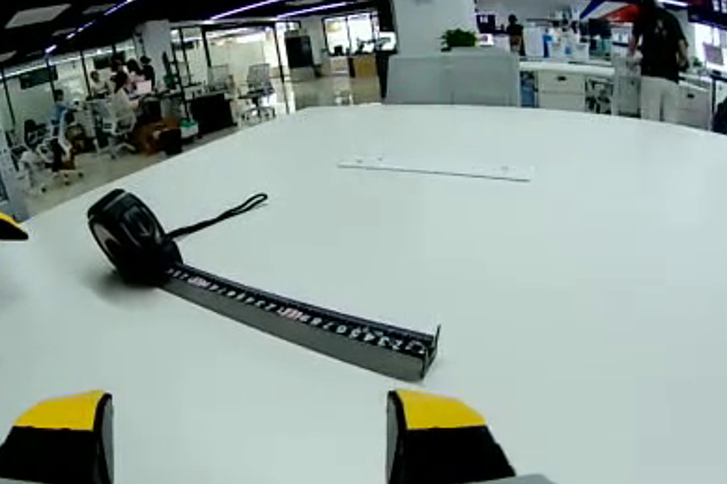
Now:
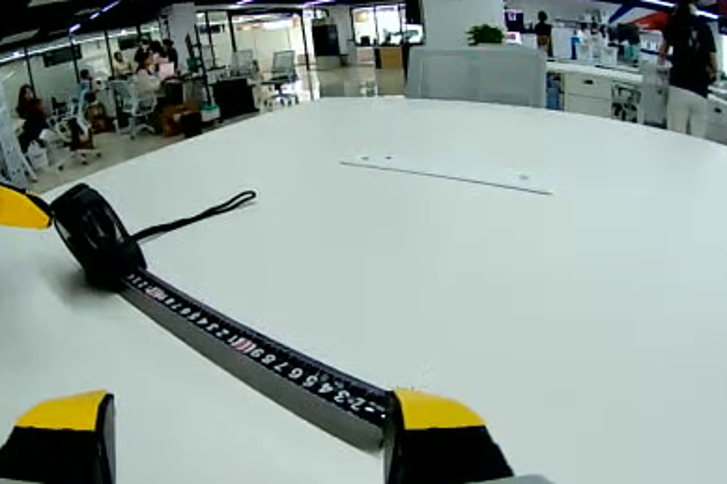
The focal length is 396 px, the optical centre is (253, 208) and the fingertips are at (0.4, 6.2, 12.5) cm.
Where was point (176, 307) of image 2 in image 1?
[224, 293]
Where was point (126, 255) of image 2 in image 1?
[164, 252]
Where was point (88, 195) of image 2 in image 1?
[127, 198]
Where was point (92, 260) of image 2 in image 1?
[131, 259]
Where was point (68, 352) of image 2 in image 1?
[113, 343]
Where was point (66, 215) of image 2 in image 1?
[106, 218]
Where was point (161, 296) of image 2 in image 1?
[205, 284]
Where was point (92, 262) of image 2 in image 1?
[130, 261]
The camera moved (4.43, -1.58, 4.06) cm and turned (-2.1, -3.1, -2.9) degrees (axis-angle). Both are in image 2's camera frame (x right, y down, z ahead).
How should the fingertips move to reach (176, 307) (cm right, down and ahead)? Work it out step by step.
In image 1: (224, 293)
Lens distortion: small
Corrected for the turn = (224, 293) rotated by (2.1, 3.1, 2.9) degrees = (242, 277)
Disparity in x = 242 - 176 = 66 px
Pixels from centre = 242 - 253 = -11 px
Depth = (focal length × move right - pixels from centre × move ahead) / disparity = (396 × 4.43 - (-11) × 4.06) / 66 = (1754.28 - (-44.66)) / 66 = 1798.94 / 66 = 27.3 cm
Right of the camera ≈ -5.5 cm
Down from the camera ≈ 7.1 cm
Offset = (right, down, depth) - fingertips = (-5.5, 7.1, 27.3) - (0.4, 6.2, 12.5) = (-5.9, 0.9, 14.8) cm
Between the fingers? no
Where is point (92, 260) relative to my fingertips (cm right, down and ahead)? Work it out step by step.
In image 1: (131, 259)
Lens distortion: too large to triangulate
Depth ≈ 31.9 cm
Right of the camera ≈ -13.9 cm
Down from the camera ≈ 4.5 cm
Offset = (right, down, depth) - fingertips = (-13.9, 4.5, 31.9) - (0.4, 6.2, 12.5) = (-14.3, -1.7, 19.4) cm
Between the fingers? no
